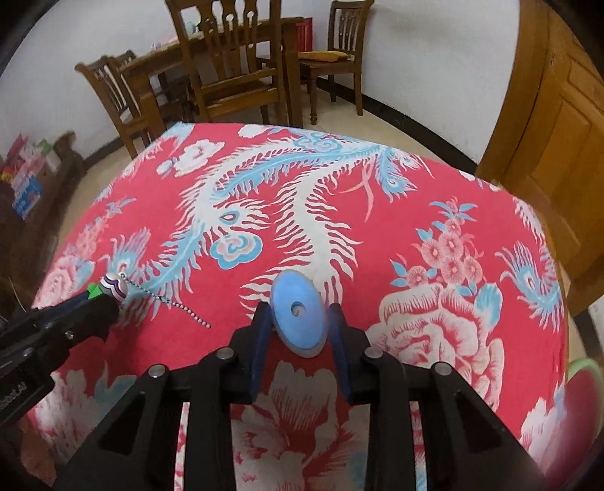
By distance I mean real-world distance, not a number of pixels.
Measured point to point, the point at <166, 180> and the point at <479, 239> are 31.4 centimetres apart.
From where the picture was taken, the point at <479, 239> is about 15.4 centimetres away.
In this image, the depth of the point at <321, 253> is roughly 15.5 centimetres.
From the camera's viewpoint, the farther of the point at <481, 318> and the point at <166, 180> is the point at <166, 180>.
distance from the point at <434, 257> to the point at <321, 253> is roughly 8.3 centimetres
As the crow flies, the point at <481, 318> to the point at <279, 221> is 16.4 centimetres.
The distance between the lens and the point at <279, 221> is 17.3 centimetres.
